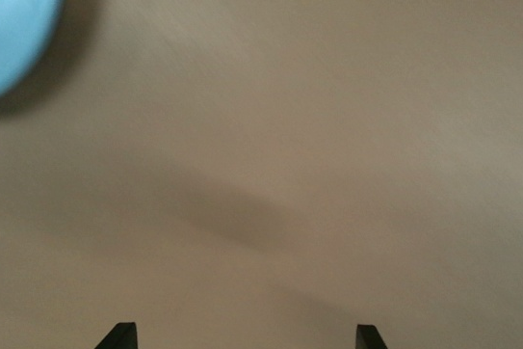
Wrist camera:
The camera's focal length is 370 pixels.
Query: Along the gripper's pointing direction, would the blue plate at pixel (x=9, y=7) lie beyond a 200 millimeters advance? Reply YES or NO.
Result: NO
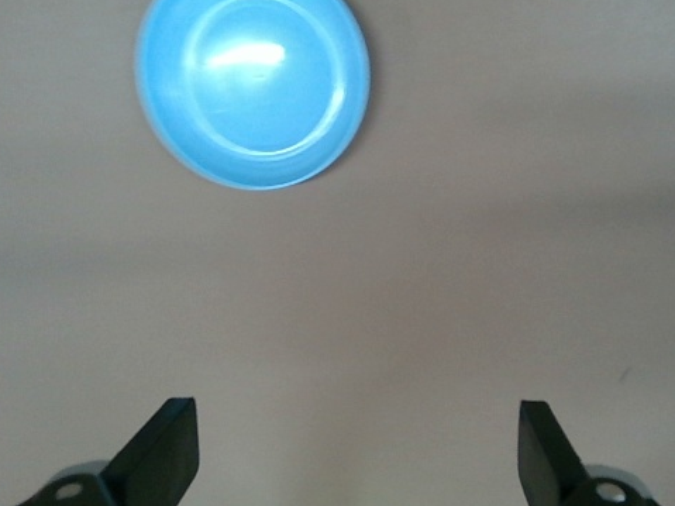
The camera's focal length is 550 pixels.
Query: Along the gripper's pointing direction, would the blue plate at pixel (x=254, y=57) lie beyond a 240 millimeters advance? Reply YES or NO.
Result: YES
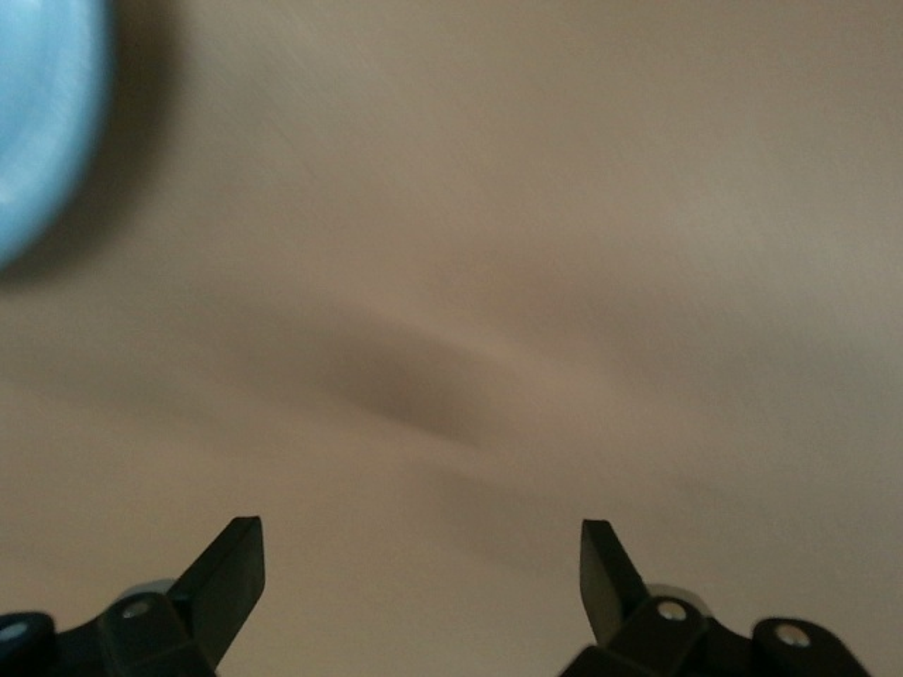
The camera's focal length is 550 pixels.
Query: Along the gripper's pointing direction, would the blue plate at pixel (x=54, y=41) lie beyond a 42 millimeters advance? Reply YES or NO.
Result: NO
